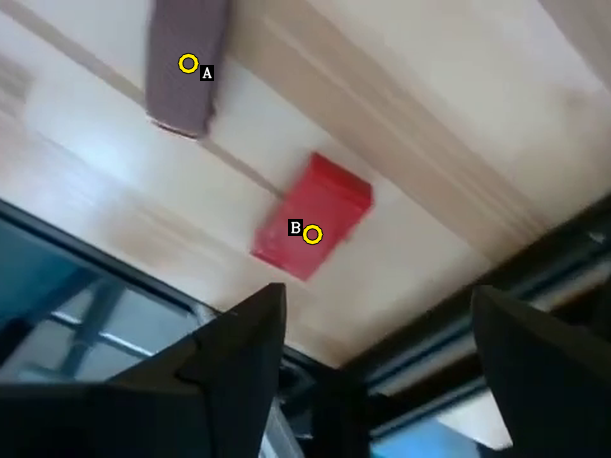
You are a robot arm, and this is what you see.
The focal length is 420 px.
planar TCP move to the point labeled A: 6.5 centimeters left / 6.0 centimeters up
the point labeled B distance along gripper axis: 9.2 centimeters
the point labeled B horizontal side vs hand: left
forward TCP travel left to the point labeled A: 6.1 centimeters
